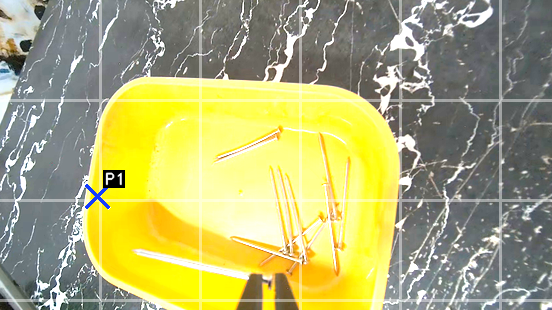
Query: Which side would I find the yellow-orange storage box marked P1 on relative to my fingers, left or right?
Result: left
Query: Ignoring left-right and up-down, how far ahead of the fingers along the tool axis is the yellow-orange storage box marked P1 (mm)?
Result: 110
